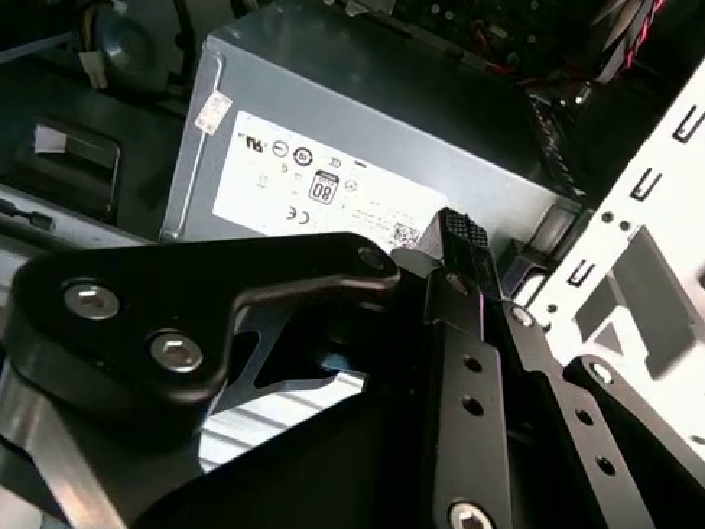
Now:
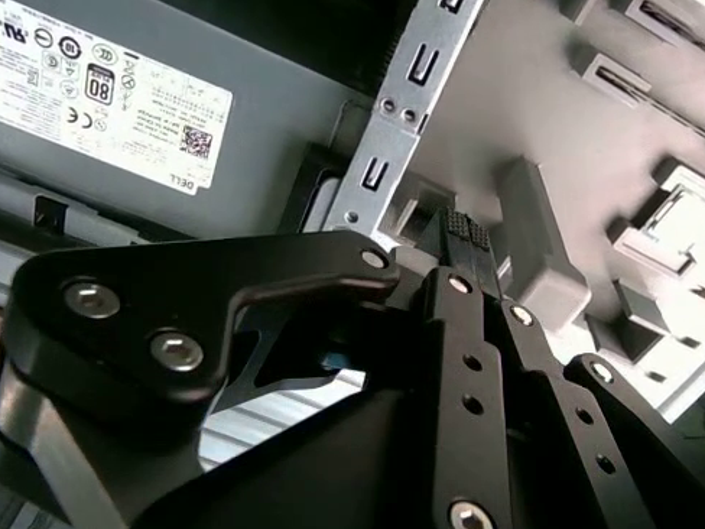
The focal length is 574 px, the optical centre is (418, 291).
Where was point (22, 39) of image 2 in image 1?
[260, 150]
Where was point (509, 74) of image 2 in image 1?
hidden
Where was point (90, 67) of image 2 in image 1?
[318, 173]
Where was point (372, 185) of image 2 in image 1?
[575, 282]
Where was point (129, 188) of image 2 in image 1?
hidden
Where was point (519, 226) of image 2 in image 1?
[641, 286]
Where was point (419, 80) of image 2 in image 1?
[639, 196]
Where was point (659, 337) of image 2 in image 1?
out of view
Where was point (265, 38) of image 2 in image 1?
[475, 145]
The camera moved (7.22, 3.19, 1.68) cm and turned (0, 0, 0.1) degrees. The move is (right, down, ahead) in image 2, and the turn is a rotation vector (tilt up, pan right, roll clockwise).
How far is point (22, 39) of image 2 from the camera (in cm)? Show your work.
Same point in image 1: (260, 150)
Lens distortion: small
With the camera's turn undone = (260, 150) rotated by (0, 0, -0.1) degrees = (260, 150)
Shift in x = 260 - 22 = 238 px
Pixels from centre = 260 - 418 = -158 px
Depth = (focal length * move right - pixels from centre * move ahead) / shift = (574 * 7.22 - (-158) * 1.68) / 238 = (4144.28 - (-265.44)) / 238 = 4409.72 / 238 = 18.5 cm
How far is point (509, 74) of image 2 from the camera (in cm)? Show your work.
Same point in image 1: hidden, so can't triangulate
Estimated depth: about 33.0 cm
